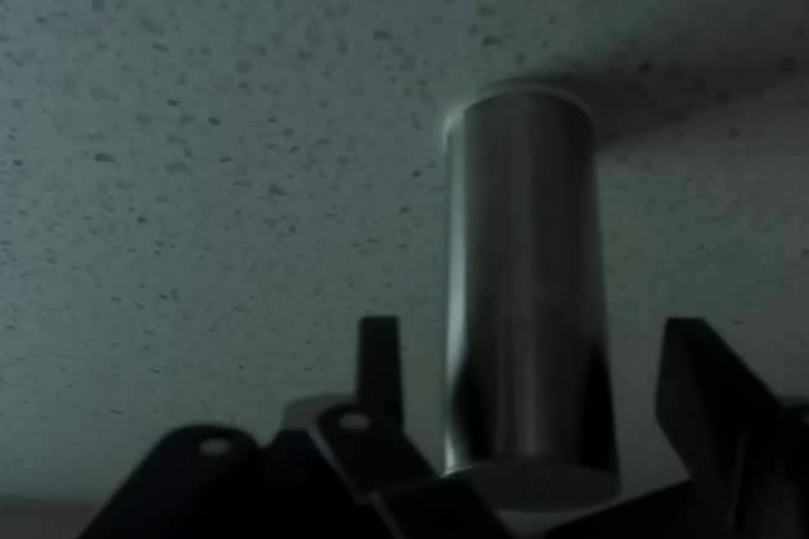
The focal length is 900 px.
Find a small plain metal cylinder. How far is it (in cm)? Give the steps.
Location: (528, 265)
Opposite edges: (530, 89), (530, 510)
Size in the image = 510 - 89 = 421 px
Actual size ~ 8.4 cm
Depth = focal length * actual size / size in the image = 900 * 8.4 / 421 = 18.0 cm
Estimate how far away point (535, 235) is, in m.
0.168
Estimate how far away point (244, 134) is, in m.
0.205
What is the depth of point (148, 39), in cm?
18.0
